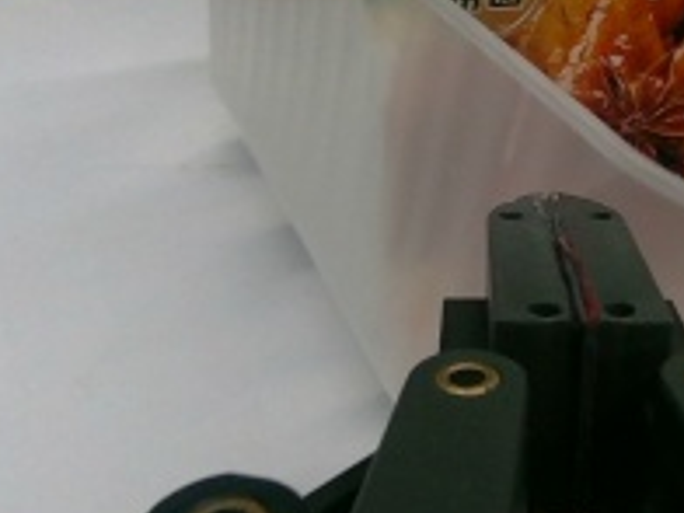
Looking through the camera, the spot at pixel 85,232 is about 25.8 centimeters away.
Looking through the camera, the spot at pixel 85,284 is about 24.0 centimeters away.
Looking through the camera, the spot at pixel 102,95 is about 31.7 centimeters away.
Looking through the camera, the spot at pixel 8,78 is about 32.6 centimeters away.
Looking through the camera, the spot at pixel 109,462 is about 19.6 centimeters away.
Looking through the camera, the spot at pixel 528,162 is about 11.3 centimeters away.
